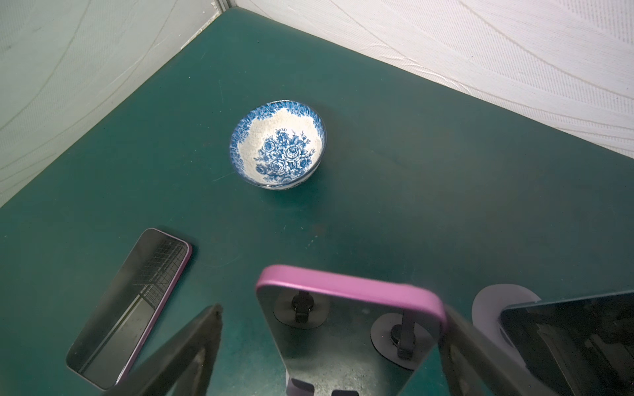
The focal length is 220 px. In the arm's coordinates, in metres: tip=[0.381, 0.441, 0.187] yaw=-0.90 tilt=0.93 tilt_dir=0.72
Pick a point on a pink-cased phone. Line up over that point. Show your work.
Pink-cased phone: at (342, 326)
Spot straight below the gripper: (326, 317)
Error right in the picture ~ 0.007 m
Error up in the picture ~ -0.003 m
Picture right, in the arm's axes = (cos(yaw), sin(yaw)) = (cos(-0.90), sin(-0.90)) = (0.622, -0.783)
Picture up, in the arm's axes = (-sin(yaw), cos(yaw)) = (0.783, 0.622)
Move = error right * picture right + error up * picture up = 0.007 * (0.622, -0.783) + (-0.003) * (0.783, 0.622) = (0.002, -0.007) m
Goal = tip + move = (0.381, 0.441) + (0.002, -0.007) = (0.383, 0.434) m
Distance to move = sqrt(0.002**2 + (-0.007)**2) = 0.007 m
Lined up before the move (within 0.02 m)? 0.007 < 0.02, so yes
